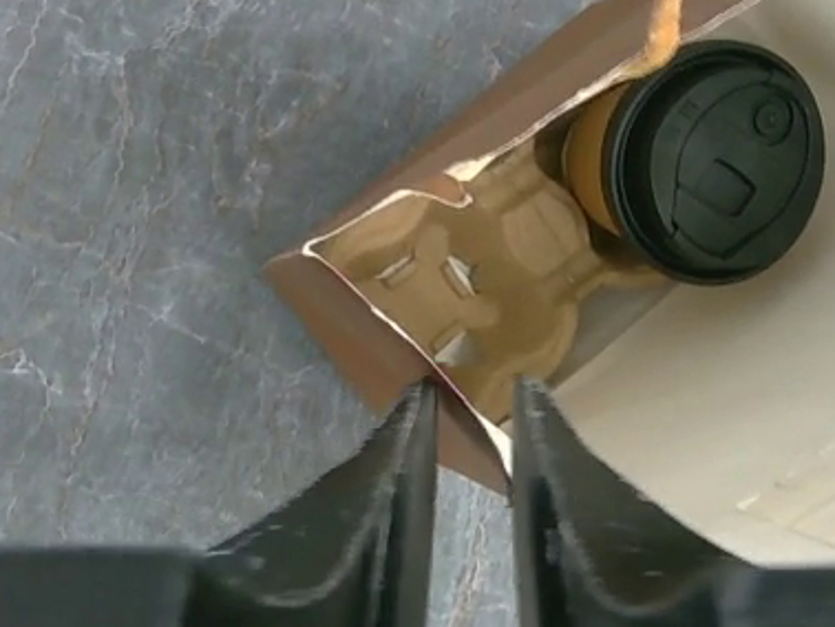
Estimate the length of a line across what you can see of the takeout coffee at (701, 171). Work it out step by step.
Actual size ≈ 8.5 cm
Opposite edges: (607, 230), (814, 102)
Size in the image = √((814 − 607)² + (230 − 102)²) = 243 px
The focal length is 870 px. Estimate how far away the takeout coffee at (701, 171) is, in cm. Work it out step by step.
Depth = focal length × actual size / size in the image = 870 × 8.5 / 243 = 30.4 cm
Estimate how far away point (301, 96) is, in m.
0.42
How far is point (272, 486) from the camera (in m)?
0.39
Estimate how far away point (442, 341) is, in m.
0.38
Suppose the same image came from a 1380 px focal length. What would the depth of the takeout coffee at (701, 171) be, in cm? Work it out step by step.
Depth = focal length × actual size / size in the image = 1380 × 8.5 / 243 = 48.3 cm
